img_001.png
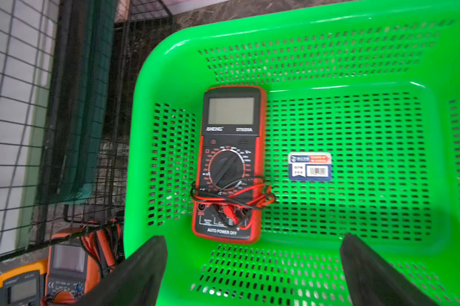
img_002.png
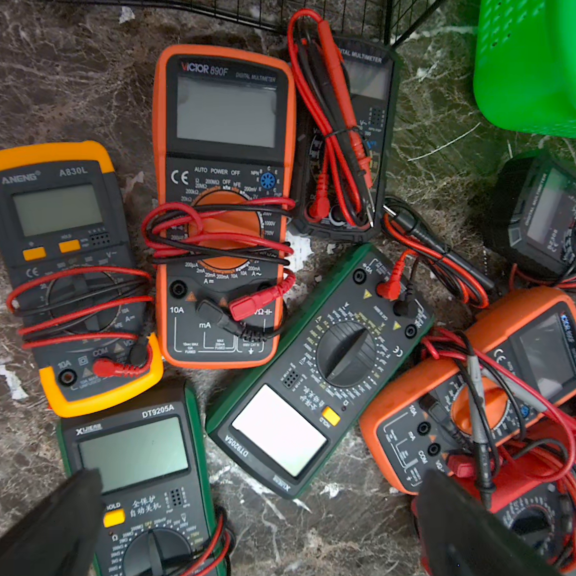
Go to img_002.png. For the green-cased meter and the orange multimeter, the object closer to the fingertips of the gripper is the green-cased meter.
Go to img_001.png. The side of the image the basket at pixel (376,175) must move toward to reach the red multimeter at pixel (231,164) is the left.
